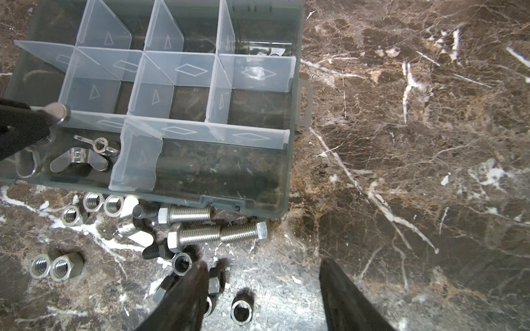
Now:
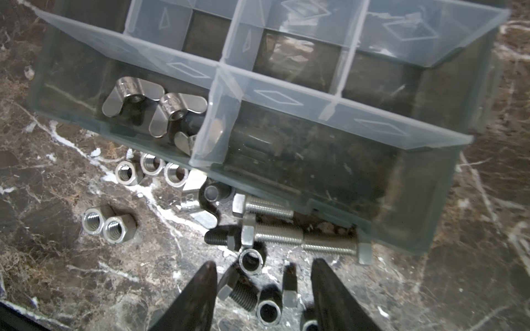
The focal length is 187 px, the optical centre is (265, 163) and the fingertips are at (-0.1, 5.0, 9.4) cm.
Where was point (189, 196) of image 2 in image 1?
[125, 221]
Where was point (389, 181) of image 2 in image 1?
[279, 174]
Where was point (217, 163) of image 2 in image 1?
[146, 188]
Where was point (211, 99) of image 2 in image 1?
[122, 140]
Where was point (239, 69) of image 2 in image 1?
[140, 117]
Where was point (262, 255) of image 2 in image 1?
[191, 257]
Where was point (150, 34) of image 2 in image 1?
[83, 104]
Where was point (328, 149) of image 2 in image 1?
[234, 160]
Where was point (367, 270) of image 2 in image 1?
[277, 247]
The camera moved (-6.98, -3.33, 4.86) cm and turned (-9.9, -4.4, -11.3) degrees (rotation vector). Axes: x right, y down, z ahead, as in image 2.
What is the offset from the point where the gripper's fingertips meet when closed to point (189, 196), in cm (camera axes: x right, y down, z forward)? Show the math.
In image 1: (125, 221)
Lens distortion: small
With the camera's turn undone = (125, 221) rotated by (9.9, 4.4, 11.3) degrees = (144, 161)
Parallax in x = 144 - 189 = -45 px
Pixels from centre = 144 - 265 = -121 px
Depth = (focal length * move right - pixels from centre * move ahead) / parallax = (187 * (-6.98) - (-121) * 4.86) / (-45) = (-1305.26 - (-588.06)) / (-45) = -717.2 / (-45) = 15.9 cm
Right of the camera = (x - centre x) * depth / focal length = (189 - 265) * 15.9 / 187 = -6.5 cm
Down from the camera = (y - centre y) * depth / focal length = (196 - 163) * 15.9 / 187 = 2.8 cm
From the fingertips = (right, down, depth) - fingertips = (-6.5, 2.8, 15.9) - (-0.1, 5.0, 9.4) = (-6.4, -2.2, 6.5) cm
If I closed now, would that point be between the fingertips? no
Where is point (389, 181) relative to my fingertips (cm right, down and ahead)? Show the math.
In image 1: (279, 174)
Lens distortion: small
With the camera's turn undone = (279, 174) rotated by (9.9, 4.4, 11.3) degrees = (294, 146)
Parallax in x = 294 - 389 = -95 px
Pixels from centre = 294 - 265 = 29 px
Depth = (focal length * move right - pixels from centre * move ahead) / parallax = (187 * (-6.98) - 29 * 4.86) / (-95) = (-1305.26 - 140.94) / (-95) = -1446.2 / (-95) = 15.2 cm
Right of the camera ≈ 10.2 cm
Down from the camera ≈ 1.3 cm
From the fingertips = (right, down, depth) - fingertips = (10.2, 1.3, 15.2) - (-0.1, 5.0, 9.4) = (10.3, -3.7, 5.8) cm
If I closed now, would that point be between the fingertips? no
